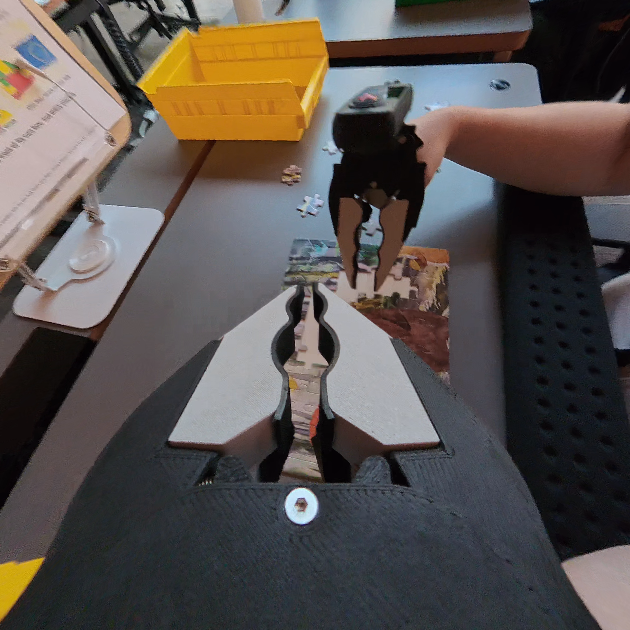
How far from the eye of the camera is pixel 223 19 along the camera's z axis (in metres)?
0.762

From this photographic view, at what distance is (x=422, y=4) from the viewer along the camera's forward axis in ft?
2.164

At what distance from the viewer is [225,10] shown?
8.992 feet

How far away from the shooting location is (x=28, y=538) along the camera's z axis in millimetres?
282

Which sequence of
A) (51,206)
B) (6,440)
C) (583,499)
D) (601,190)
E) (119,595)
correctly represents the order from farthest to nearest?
1. (601,190)
2. (6,440)
3. (51,206)
4. (583,499)
5. (119,595)

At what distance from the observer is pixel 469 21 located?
1.968ft

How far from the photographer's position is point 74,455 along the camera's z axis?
0.313 metres

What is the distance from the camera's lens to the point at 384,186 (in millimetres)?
271

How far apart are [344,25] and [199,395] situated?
92.7 centimetres

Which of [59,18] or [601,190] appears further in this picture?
[59,18]

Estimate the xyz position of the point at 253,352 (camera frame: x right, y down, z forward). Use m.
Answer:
(-0.020, 0.012, 0.090)

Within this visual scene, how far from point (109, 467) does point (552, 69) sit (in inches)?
50.29

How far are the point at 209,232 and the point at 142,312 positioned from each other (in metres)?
0.158

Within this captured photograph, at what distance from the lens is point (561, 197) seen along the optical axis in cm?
37.4

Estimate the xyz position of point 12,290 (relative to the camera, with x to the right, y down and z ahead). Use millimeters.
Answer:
(-1531, -123, 1375)

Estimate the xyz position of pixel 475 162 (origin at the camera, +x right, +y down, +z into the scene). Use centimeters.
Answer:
(19.8, -19.0, 34.9)

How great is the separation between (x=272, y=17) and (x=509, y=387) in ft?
3.349

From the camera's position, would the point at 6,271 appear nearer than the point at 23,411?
Yes

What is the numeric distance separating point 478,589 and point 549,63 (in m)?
1.249

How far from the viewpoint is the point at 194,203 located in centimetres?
47.6

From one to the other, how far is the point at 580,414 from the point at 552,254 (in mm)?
183

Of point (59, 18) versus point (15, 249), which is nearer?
point (15, 249)

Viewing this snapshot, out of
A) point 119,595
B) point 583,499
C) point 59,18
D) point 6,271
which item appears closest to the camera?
point 119,595
